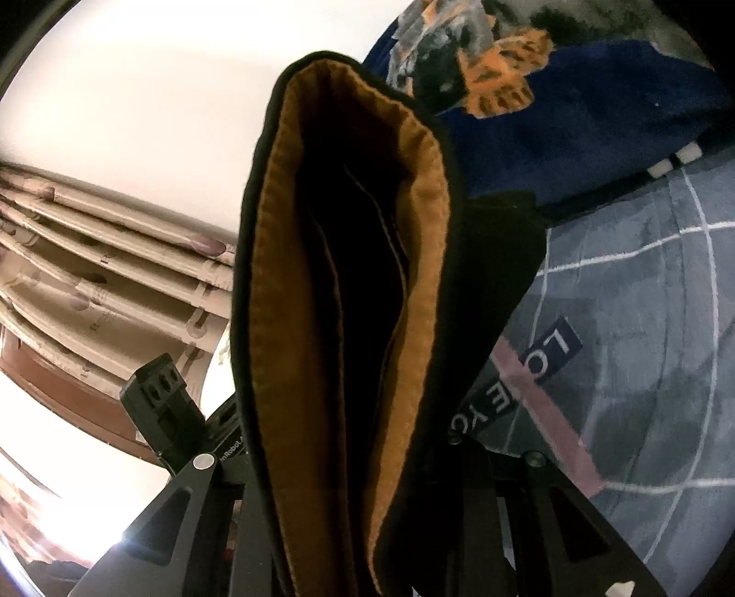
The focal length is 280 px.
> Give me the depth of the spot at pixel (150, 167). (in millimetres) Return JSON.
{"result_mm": 574}
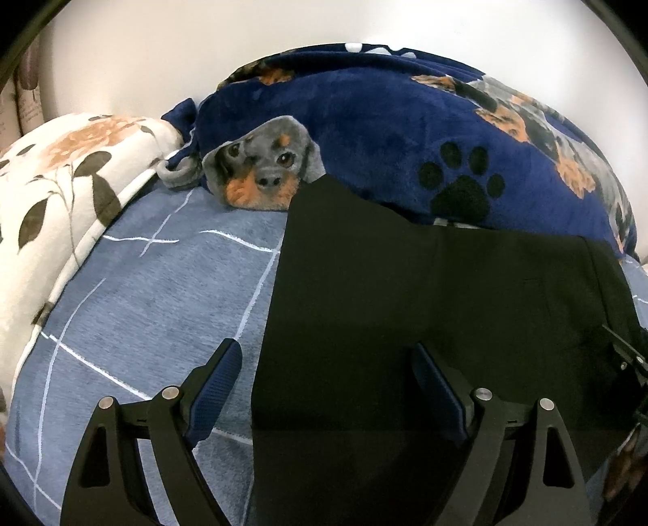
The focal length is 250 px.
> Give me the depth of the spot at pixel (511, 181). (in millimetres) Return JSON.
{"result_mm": 158}
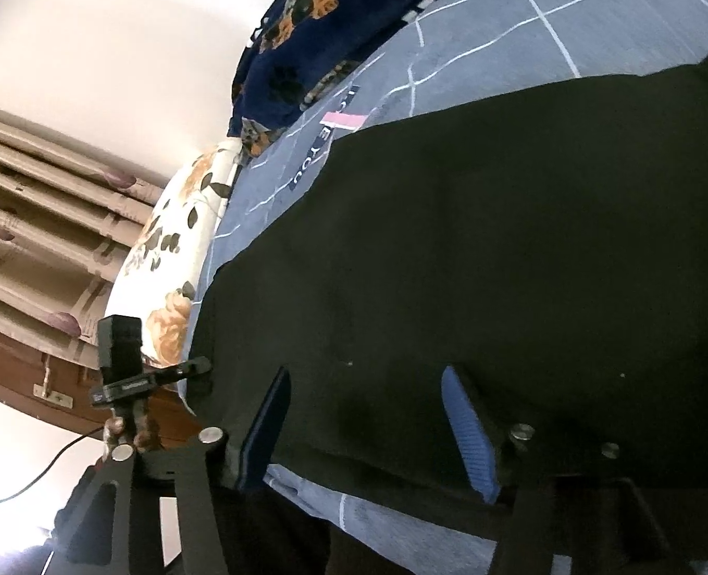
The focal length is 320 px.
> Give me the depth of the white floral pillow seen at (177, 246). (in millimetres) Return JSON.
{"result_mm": 682}
